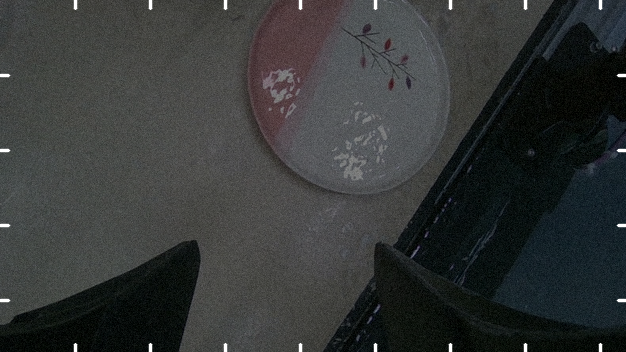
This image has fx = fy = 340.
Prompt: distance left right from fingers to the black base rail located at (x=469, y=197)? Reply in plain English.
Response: 19.1 cm to the right to line up with the black base rail located at (x=469, y=197).

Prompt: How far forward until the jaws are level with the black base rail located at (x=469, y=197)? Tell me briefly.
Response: 16.5 cm in the pointing direction.

